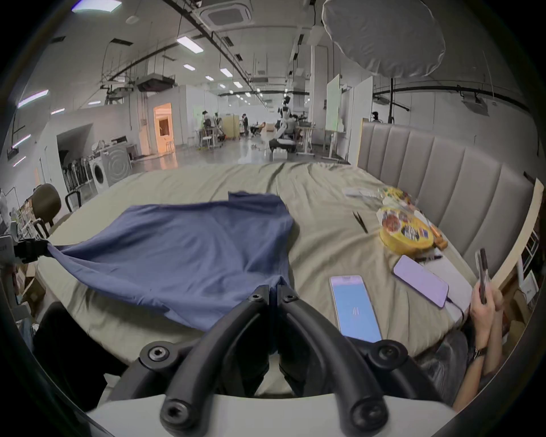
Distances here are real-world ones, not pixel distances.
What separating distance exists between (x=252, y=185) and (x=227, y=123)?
7246mm

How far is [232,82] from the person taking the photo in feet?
18.379

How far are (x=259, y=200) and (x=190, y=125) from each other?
738.7 centimetres

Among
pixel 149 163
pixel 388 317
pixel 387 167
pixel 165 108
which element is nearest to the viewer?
pixel 388 317

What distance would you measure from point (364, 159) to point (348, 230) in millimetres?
793

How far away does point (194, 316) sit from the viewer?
197mm

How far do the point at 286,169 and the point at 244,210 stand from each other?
0.528m

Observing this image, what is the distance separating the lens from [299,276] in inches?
11.64

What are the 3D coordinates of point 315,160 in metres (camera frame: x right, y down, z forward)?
(0.957, -1.332, 3.447)

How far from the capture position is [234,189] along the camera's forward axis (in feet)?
2.123

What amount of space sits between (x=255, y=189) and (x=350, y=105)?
355.7 centimetres

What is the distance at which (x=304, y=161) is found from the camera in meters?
3.306

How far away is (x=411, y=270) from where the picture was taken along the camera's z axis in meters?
0.274

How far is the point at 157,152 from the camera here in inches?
228.71

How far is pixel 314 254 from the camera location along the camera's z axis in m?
0.345

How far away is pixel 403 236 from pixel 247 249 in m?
0.381

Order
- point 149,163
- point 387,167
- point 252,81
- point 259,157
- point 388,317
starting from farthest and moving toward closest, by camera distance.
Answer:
point 252,81 → point 149,163 → point 259,157 → point 387,167 → point 388,317

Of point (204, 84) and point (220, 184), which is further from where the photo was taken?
point (204, 84)

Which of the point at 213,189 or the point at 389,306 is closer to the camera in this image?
the point at 389,306

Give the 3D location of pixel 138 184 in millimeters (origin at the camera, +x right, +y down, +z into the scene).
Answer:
(-862, -215, 779)

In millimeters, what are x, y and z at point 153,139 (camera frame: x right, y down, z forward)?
(-5489, -3619, 5478)

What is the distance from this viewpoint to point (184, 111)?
5.219m
